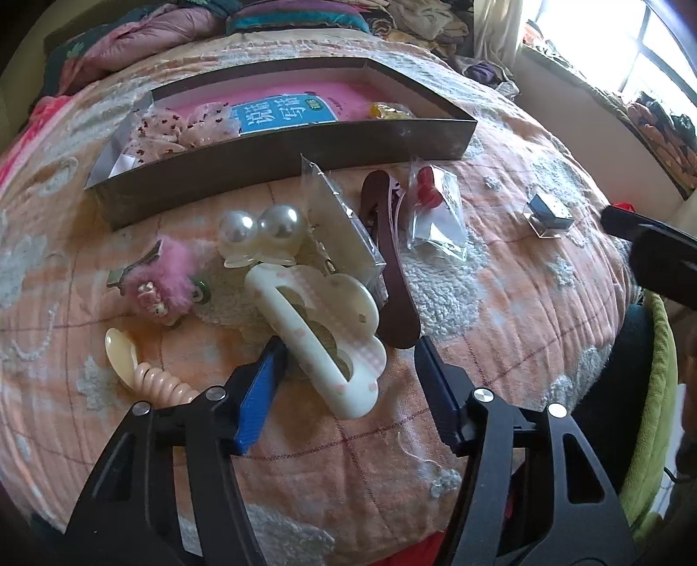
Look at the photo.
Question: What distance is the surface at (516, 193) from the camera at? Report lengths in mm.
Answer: 205 mm

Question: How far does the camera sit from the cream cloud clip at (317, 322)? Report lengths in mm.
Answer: 103 mm

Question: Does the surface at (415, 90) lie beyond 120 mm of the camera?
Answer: yes

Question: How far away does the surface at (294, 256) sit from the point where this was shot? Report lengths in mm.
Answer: 122 mm

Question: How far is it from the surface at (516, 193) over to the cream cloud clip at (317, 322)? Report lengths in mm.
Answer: 219 mm

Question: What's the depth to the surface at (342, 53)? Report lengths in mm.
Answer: 430 mm

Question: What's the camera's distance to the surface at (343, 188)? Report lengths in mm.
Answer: 170 mm

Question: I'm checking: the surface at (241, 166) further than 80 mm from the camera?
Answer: yes

